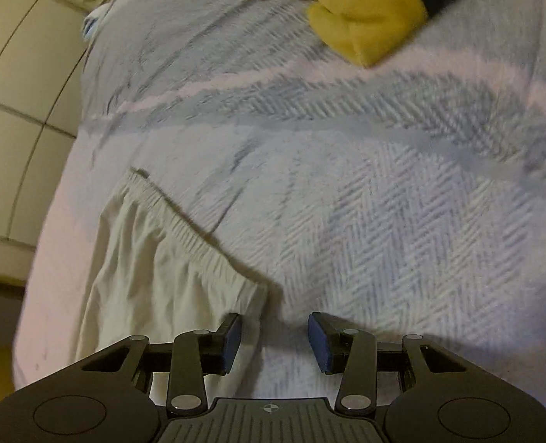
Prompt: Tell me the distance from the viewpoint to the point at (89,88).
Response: 0.73 meters

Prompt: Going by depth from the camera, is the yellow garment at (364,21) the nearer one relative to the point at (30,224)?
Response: Yes

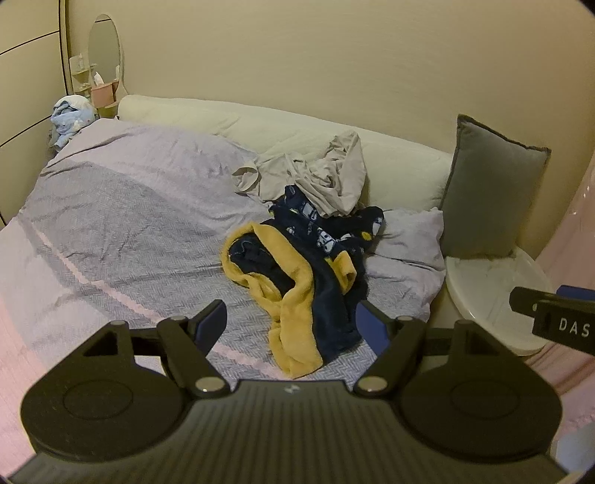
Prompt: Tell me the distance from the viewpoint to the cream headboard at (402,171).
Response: 0.76 meters

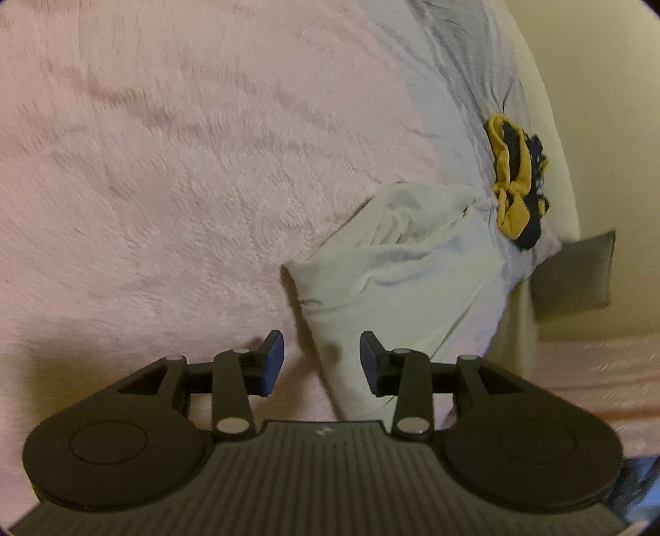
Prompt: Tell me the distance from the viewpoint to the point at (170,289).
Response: 0.14 meters

